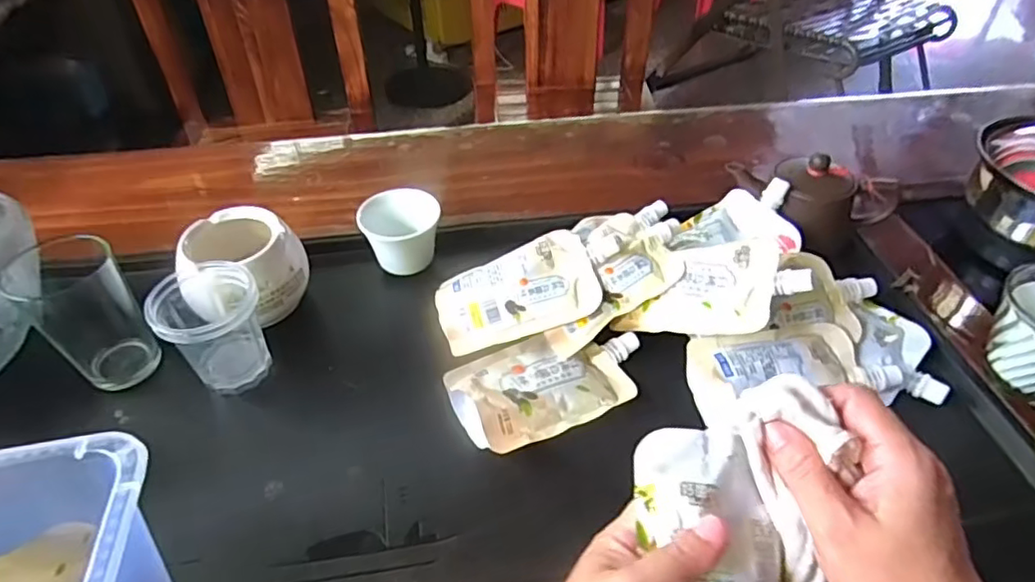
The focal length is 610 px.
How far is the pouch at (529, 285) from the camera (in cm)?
49.3
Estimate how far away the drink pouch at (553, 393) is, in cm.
46.0
